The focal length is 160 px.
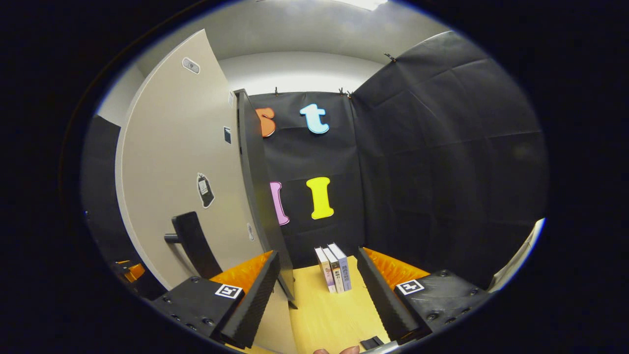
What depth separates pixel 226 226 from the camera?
0.238 metres

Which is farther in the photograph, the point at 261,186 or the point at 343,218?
the point at 343,218

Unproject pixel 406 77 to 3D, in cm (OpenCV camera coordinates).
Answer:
(49.8, -64.1, 57.2)

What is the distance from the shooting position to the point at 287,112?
1.046 m

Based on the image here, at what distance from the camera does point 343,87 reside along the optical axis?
1289mm

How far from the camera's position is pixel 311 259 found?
1.045 meters

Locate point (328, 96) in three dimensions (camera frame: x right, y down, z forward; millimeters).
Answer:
(114, -834, 1196)

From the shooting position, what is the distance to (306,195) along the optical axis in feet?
3.476

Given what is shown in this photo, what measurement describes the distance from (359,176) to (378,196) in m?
0.261

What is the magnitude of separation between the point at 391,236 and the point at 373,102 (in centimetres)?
104.0

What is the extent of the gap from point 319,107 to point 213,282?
1.325 metres

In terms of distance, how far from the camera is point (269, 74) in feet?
3.405

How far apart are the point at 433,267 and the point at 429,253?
0.107m

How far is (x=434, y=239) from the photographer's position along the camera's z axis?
56.8cm

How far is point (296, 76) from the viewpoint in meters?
1.120

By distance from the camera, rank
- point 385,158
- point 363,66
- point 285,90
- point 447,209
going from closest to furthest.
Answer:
point 447,209 → point 385,158 → point 285,90 → point 363,66

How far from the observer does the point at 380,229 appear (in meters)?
1.008

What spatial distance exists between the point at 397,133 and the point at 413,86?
339 millimetres

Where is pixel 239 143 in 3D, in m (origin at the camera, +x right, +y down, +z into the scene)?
(-0.217, -0.120, 0.403)

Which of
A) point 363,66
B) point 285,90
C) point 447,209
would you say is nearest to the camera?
point 447,209

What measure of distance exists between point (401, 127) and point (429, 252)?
797mm

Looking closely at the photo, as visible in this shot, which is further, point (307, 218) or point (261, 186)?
point (307, 218)

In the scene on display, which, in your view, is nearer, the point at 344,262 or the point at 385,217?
the point at 344,262
